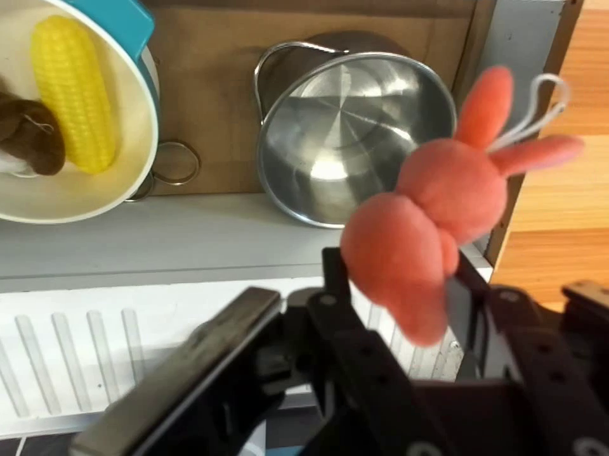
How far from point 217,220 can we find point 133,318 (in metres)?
0.081

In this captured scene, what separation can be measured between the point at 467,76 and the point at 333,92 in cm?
9.0

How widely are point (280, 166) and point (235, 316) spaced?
177 millimetres

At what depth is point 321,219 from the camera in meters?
0.298

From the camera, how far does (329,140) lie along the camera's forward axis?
0.299 meters

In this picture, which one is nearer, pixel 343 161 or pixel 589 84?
pixel 589 84

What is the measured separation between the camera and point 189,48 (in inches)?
10.78

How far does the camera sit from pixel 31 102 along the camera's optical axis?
24.9 cm

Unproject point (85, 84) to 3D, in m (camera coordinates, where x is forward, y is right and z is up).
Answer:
(0.252, -0.116, 0.077)

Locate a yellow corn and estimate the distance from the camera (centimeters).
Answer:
[74,94], 25.0 centimeters

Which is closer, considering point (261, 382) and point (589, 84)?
point (261, 382)

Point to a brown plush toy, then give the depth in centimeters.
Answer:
[18, 130], 24.3 centimeters

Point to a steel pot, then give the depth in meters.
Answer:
[358,145], 0.305 meters

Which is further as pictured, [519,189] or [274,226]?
[274,226]

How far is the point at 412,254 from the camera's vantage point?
0.140m

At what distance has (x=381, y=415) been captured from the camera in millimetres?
76

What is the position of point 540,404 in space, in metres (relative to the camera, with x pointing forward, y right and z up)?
(0.078, 0.040, -0.030)

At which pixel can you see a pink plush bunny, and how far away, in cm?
[453, 187], 14.5 cm

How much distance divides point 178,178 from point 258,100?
8.7cm

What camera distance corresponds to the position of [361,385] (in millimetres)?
85

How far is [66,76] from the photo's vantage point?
9.60 inches
